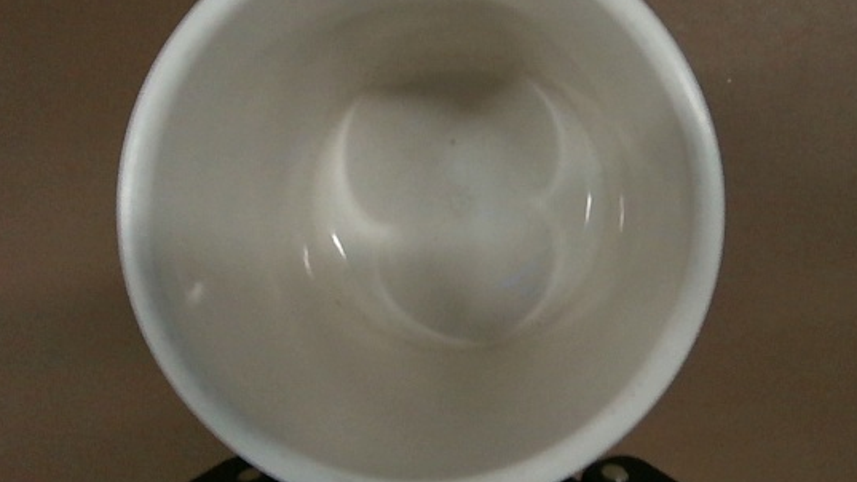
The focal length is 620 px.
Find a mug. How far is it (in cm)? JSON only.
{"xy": [423, 203], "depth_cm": 16.6}
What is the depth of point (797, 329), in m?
0.243
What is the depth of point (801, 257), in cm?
24.1
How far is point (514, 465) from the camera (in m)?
0.087
